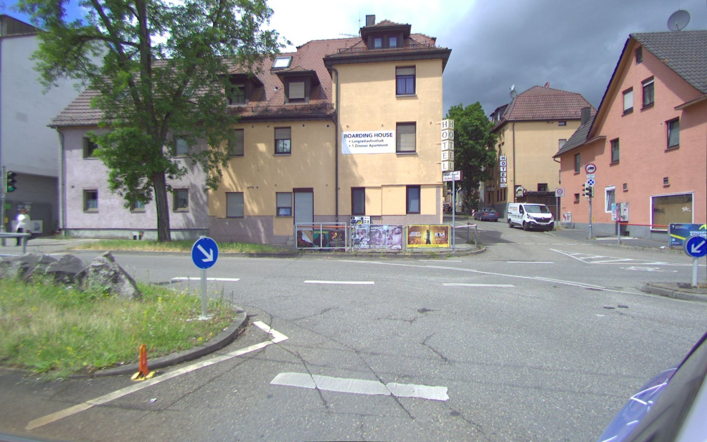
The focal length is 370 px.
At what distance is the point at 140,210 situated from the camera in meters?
18.4

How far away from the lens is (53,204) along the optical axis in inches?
907

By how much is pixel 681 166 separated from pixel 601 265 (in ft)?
35.6

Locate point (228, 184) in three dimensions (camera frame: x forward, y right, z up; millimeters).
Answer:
(17878, -5904, 1535)

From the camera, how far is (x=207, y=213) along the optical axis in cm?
1804

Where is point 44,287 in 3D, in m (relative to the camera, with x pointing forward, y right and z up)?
(5.43, -4.52, -1.01)

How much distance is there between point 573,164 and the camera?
2785 centimetres

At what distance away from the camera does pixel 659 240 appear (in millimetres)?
18081

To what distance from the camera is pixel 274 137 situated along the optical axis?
17666 mm

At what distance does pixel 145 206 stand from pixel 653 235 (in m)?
26.3

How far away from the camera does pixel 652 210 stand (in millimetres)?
19256

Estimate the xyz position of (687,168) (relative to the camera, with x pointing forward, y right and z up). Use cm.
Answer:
(1696, 1571, 218)

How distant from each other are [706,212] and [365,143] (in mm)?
15194

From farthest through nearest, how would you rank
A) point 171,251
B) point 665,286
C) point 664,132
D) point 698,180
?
point 664,132 > point 698,180 > point 171,251 > point 665,286

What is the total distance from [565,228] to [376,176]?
648 inches

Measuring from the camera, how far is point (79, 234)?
18950 mm

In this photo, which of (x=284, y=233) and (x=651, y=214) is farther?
(x=651, y=214)

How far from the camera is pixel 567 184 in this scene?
2861 centimetres

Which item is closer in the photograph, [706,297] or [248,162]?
[706,297]

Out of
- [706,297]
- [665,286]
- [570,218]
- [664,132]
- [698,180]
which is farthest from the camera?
[570,218]

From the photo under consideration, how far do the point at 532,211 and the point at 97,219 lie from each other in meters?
26.9

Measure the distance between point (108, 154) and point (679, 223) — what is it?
22.7 metres
